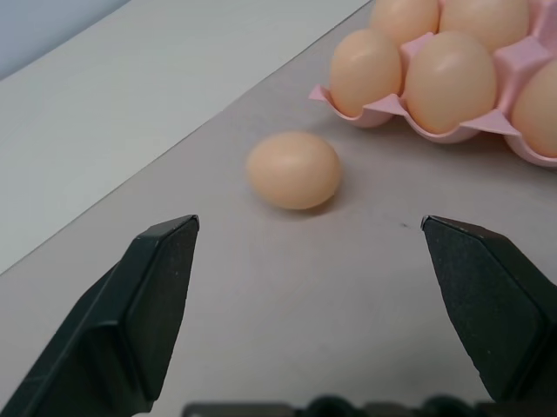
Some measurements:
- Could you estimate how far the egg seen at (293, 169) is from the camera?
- 16.0cm
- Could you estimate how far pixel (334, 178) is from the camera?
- 16.8cm
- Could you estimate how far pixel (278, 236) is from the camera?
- 17.7cm
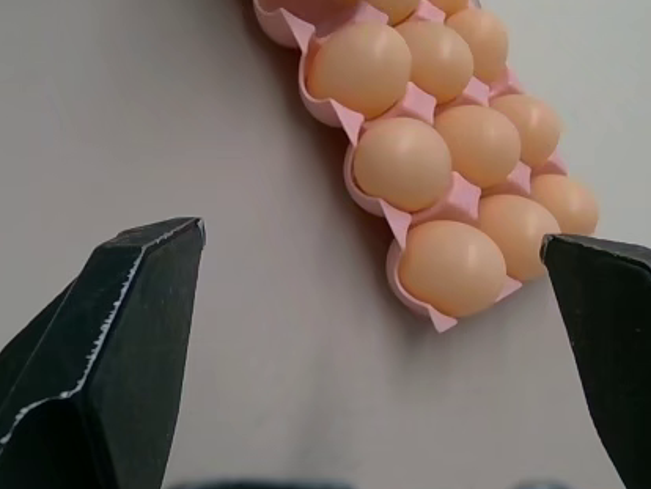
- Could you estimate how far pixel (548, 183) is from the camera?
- 30.4cm
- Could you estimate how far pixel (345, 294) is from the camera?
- 25.3cm
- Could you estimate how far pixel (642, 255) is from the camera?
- 7.8cm
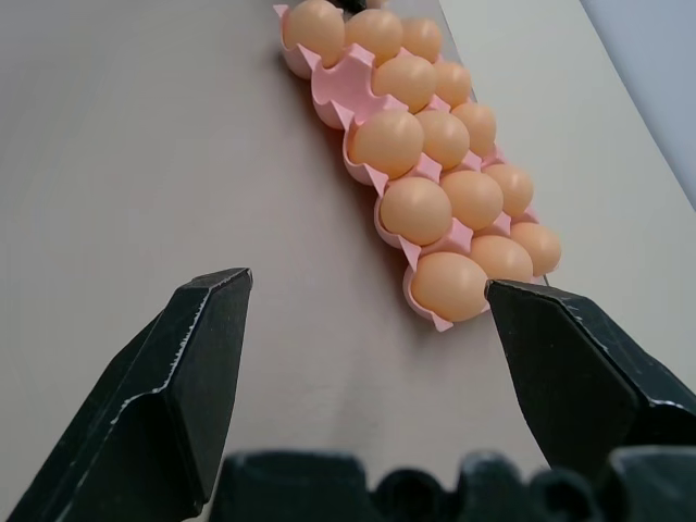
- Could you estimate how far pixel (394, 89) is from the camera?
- 28.2cm
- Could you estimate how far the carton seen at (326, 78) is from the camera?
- 28.3cm
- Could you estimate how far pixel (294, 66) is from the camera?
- 28.4cm
